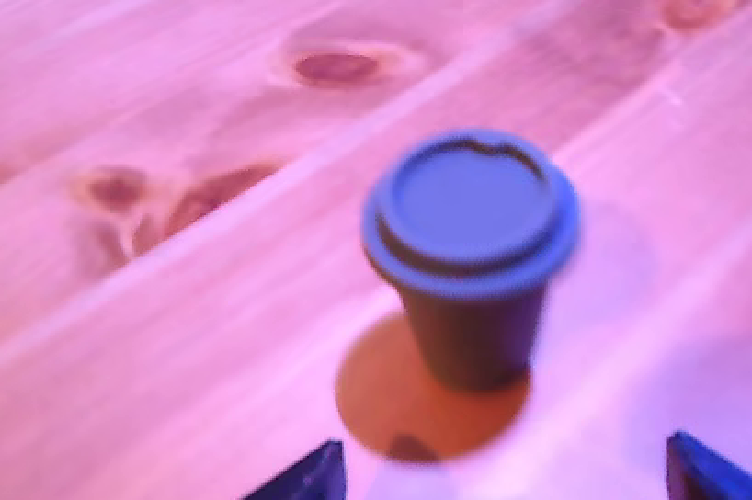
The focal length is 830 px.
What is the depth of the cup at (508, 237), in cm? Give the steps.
True size ≈ 3.2 cm
Opposite edges: (402, 296), (576, 201)
Apparent size = √((576 - 402)² + (296 - 201)²) = 198 px
Distance = focal length · true size / apparent size = 830 · 3.2 / 198 = 13.4 cm
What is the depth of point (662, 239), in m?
0.183
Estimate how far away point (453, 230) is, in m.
0.129
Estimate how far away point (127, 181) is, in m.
0.203
